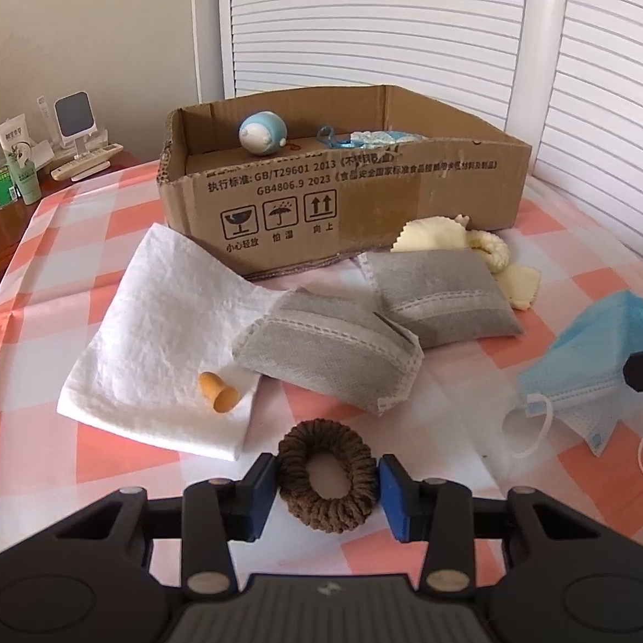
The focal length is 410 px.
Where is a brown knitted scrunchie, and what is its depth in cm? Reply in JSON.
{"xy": [313, 437], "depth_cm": 15.1}
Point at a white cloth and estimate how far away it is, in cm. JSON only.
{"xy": [173, 319], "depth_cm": 19.8}
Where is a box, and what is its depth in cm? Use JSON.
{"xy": [307, 205], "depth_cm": 22.3}
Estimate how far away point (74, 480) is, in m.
0.158
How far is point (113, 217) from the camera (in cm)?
31.8
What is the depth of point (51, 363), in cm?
20.2
